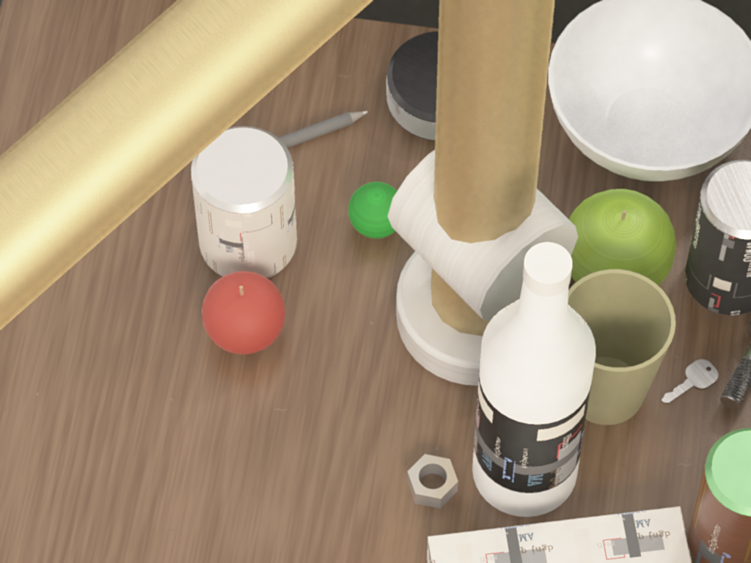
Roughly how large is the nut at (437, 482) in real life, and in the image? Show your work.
Real size ≈ 3.6 cm
Edges: (407, 476), (457, 486)
Apparent size = √((457 - 407)² + (486 - 476)²) = 51 px
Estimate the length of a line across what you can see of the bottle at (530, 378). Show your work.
Real size ≈ 7.5 cm
Edges: (479, 375), (591, 383)
Apparent size = √((591 - 479)² + (383 - 375)²) = 112 px
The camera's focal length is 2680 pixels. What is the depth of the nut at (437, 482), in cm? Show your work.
Depth = focal length · real size / apparent size = 2680 · 3.6 / 51 = 189.2 cm
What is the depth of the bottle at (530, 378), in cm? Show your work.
Depth = focal length · real size / apparent size = 2680 · 7.5 / 112 = 179.5 cm
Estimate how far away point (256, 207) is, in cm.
192.9
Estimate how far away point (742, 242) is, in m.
1.909
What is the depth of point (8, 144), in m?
2.082
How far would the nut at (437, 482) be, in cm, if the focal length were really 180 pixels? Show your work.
Depth = focal length · real size / apparent size = 180 · 3.6 / 51 = 12.7 cm
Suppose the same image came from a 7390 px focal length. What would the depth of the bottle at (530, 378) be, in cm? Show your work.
Depth = focal length · real size / apparent size = 7390 · 7.5 / 112 = 494.9 cm
